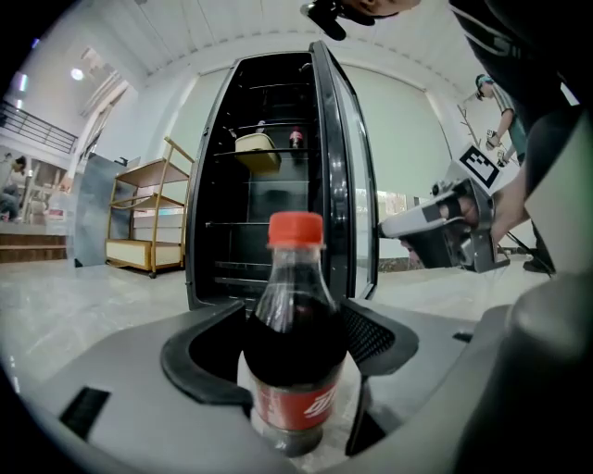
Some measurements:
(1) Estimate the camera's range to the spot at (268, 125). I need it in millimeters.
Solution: 396mm
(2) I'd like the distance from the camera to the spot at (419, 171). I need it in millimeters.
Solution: 1082mm
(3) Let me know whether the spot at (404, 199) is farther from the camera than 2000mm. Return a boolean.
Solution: false
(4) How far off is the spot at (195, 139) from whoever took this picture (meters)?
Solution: 1.065m
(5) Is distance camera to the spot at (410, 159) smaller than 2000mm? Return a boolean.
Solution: true
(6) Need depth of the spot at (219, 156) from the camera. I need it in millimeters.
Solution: 356mm
